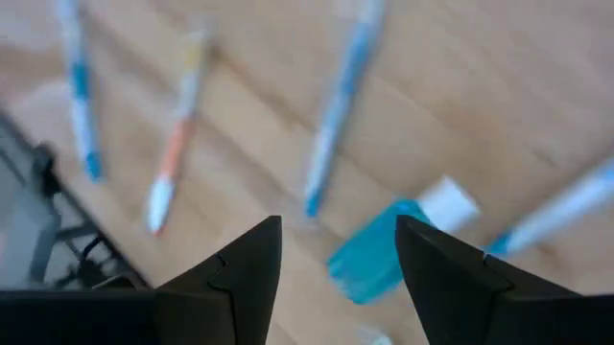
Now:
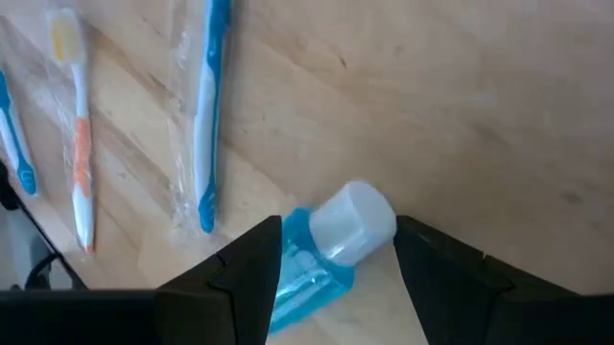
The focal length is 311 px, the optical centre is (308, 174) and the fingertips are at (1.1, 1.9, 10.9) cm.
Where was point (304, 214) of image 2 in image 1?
[411, 203]
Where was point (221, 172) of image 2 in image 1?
[331, 172]
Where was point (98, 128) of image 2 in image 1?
[196, 128]
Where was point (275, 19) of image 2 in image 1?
[394, 67]
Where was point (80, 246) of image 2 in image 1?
[145, 231]
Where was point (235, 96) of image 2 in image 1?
[352, 116]
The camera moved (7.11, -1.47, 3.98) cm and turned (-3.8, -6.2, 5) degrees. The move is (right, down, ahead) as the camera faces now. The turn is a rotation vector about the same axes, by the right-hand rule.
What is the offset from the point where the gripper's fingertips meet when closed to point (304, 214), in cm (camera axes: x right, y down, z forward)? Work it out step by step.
Match in image 1: (411, 203)
Lens distortion: small
Without the rotation = (411, 203) rotated by (3.8, 6.2, -5) degrees = (451, 172)
Parallax in x = 451 − 304 = 147 px
Pixels from centre = 451 − 308 = 143 px
Depth = (focal length × move right − pixels from centre × move ahead) ÷ parallax = (311 × 7.11 − 143 × 3.98) ÷ 147 = (2211.21 − 569.14) ÷ 147 = 1642.07 ÷ 147 = 11.2 cm
Right of the camera = (x − centre x) × depth ÷ focal length = (304 − 308) × 11.2 ÷ 311 = -0.1 cm
Down from the camera = (y − centre y) × depth ÷ focal length = (214 − 174) × 11.2 ÷ 311 = 1.4 cm
Offset = (right, down, depth) − fingertips = (-0.1, 1.4, 11.2) − (1.1, 1.9, 10.9) = (-1.2, -0.5, 0.3) cm
Would closing now pinch that exact spot? yes
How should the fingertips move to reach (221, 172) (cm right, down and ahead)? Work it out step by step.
Match in image 1: (331, 172)
Lens distortion: small
Without the rotation = (331, 172) rotated by (3.8, 6.2, -5) degrees = (364, 148)
Parallax in x = 364 − 221 = 143 px
Pixels from centre = 364 − 308 = 56 px
Depth = (focal length × move right − pixels from centre × move ahead) ÷ parallax = (311 × 7.11 − 56 × 3.98) ÷ 143 = (2211.21 − 222.88) ÷ 143 = 1988.33 ÷ 143 = 13.9 cm
Right of the camera = (x − centre x) × depth ÷ focal length = (221 − 308) × 13.9 ÷ 311 = -3.9 cm
Down from the camera = (y − centre y) × depth ÷ focal length = (172 − 174) × 13.9 ÷ 311 = -0.1 cm
Offset = (right, down, depth) − fingertips = (-3.9, -0.1, 13.9) − (1.1, 1.9, 10.9) = (-5.0, -2.0, 3.0) cm
Would closing now pinch that exact spot? no
